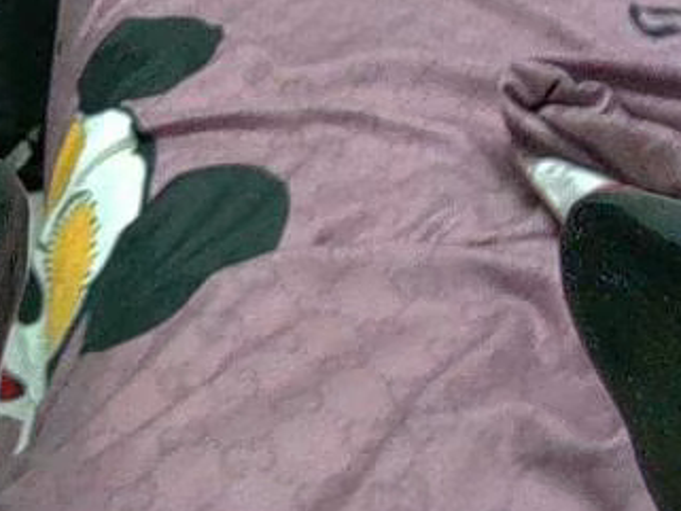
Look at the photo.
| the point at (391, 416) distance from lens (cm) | 26.0 |
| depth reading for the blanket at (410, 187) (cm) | 36.5 |
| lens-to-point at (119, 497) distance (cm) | 25.9 |
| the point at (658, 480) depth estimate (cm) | 9.2 |
